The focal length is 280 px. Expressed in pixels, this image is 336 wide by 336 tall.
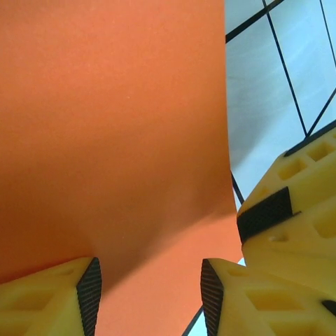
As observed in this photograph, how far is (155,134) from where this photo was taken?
121 millimetres

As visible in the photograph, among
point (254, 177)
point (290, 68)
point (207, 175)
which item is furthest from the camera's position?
point (290, 68)

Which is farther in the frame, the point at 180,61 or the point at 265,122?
the point at 265,122

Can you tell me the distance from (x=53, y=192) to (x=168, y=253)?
60 mm

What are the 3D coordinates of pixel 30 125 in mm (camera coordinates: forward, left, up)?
(85, 44, 14)

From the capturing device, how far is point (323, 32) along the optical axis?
256mm

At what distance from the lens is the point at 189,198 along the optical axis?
13.4 centimetres

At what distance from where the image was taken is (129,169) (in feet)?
0.363

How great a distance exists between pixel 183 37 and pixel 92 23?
0.165 ft

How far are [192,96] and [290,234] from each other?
3.17 inches

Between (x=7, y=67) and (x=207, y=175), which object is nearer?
(x=7, y=67)

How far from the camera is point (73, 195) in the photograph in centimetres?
9.3

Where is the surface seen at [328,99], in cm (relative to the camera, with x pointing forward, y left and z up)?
(26.1, -14.5, 6.2)

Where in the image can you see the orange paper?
(78, 127)

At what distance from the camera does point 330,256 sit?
0.069 m

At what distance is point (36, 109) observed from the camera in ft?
0.285

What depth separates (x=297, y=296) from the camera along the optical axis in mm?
67

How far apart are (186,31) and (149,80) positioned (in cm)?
3.6
